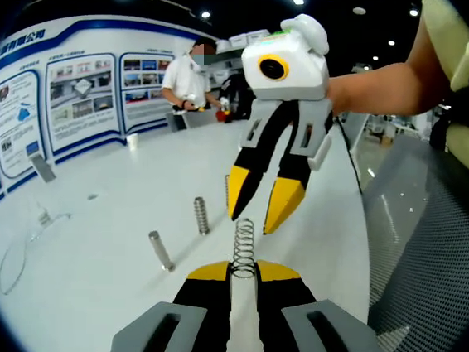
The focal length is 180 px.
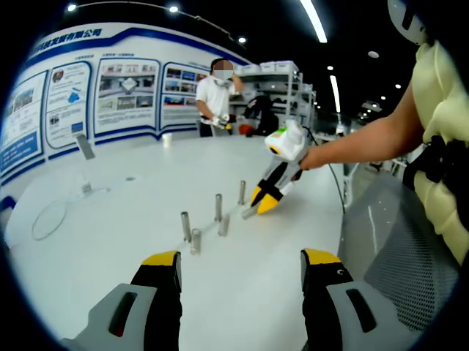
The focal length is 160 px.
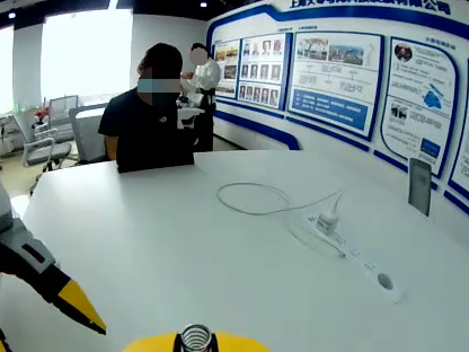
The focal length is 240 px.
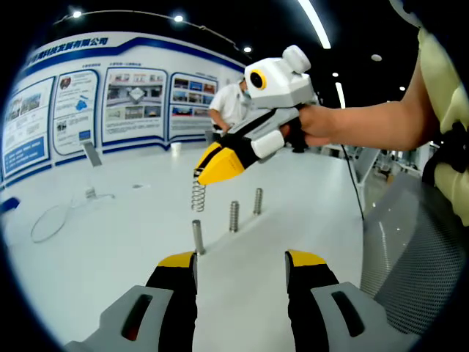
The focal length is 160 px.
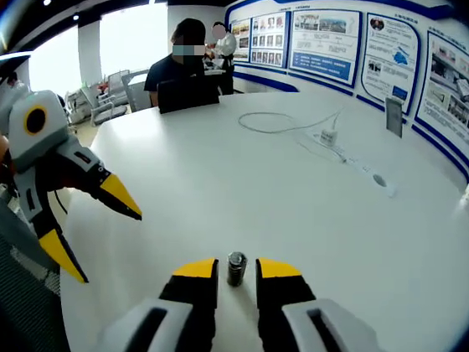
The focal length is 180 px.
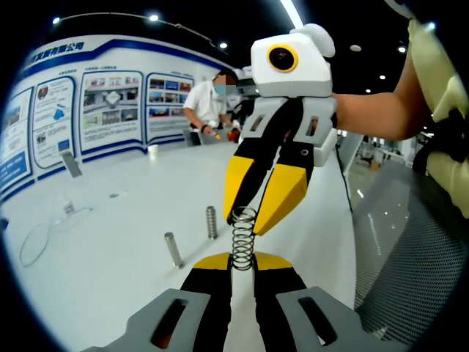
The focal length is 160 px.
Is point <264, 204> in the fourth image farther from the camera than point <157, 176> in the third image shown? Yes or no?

No

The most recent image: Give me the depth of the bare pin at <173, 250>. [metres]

0.169

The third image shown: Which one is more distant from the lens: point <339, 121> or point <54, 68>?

point <54, 68>

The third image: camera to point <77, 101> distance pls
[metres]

2.692

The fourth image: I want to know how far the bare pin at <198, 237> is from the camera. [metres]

0.198

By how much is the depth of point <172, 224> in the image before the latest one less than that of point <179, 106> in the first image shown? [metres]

1.164

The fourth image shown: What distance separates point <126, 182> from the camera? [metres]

0.457

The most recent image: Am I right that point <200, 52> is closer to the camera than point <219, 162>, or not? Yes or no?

No

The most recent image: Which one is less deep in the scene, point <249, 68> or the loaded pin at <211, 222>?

loaded pin at <211, 222>

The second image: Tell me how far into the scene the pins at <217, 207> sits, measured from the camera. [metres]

0.290

